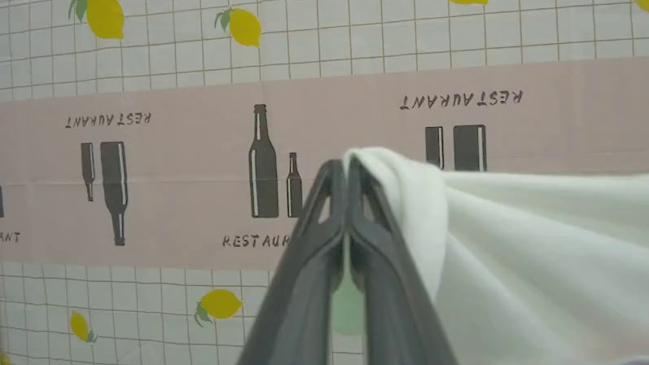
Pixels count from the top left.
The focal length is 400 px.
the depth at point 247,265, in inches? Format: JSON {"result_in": 26.0}
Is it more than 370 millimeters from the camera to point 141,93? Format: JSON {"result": true}
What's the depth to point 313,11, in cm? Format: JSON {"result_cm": 59.9}
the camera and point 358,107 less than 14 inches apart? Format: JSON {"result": false}
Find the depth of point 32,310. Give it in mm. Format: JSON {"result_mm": 756}
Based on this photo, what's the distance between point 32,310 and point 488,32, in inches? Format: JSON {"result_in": 36.5}
